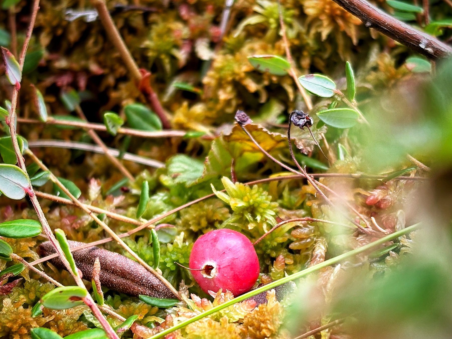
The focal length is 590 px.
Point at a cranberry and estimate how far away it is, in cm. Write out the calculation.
Location: (224, 262)
Edge pixels: (192, 249), (258, 275)
Size in pixels = √((258 - 192)² + (275 - 249)²) = 71 px
True size ≈ 1.3 cm
Depth = focal length · true size / size in pixels = 590 · 1.3 / 71 = 10.8 cm
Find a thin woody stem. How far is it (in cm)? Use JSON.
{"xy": [33, 195], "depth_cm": 10.3}
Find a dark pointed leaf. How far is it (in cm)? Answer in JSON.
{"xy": [159, 301], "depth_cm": 10.5}
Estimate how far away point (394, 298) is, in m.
0.065
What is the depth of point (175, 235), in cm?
12.2
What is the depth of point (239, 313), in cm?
10.0
